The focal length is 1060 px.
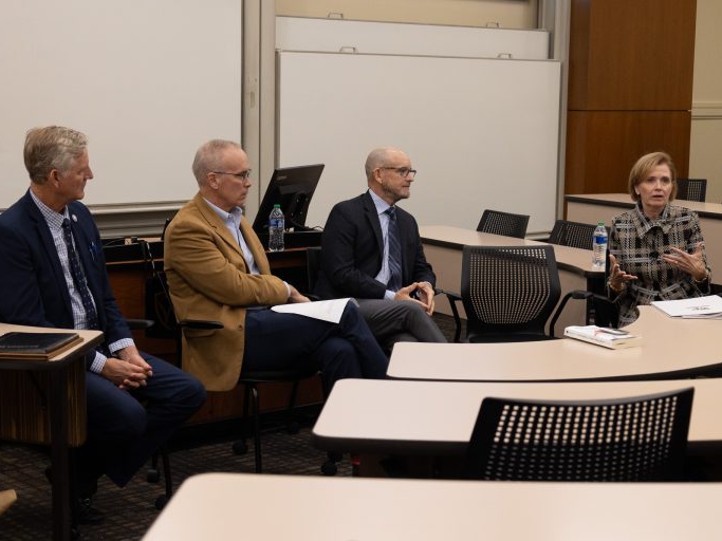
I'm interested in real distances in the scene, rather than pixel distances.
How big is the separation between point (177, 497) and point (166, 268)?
91.9 inches

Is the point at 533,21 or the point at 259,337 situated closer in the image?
the point at 259,337

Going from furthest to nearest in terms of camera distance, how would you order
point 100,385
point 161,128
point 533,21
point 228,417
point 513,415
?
point 533,21
point 161,128
point 228,417
point 100,385
point 513,415

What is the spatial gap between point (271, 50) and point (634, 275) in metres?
3.57

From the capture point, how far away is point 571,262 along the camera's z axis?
526cm

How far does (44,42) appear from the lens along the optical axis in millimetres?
6345

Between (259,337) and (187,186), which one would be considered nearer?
(259,337)

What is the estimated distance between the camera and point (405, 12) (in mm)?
8516

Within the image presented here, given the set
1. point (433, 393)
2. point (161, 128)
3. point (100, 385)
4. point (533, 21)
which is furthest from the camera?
point (533, 21)

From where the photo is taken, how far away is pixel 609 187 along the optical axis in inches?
367

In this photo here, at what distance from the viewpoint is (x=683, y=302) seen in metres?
4.32

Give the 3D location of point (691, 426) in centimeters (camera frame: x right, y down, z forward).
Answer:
(83, 39, 265)

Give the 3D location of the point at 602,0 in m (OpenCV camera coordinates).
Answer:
(2.03, -2.27, 8.93)

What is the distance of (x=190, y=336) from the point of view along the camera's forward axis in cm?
418

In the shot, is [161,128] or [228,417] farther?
[161,128]

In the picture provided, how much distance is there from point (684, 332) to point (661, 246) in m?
1.06

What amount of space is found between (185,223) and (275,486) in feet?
7.41

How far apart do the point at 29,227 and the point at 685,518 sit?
2496 mm

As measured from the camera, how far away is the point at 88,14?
6.49 m

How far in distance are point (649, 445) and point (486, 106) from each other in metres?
6.45

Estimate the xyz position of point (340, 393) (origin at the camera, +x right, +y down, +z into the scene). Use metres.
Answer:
(-0.05, 0.33, 2.84)

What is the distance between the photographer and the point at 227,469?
432cm

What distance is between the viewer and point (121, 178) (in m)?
6.79
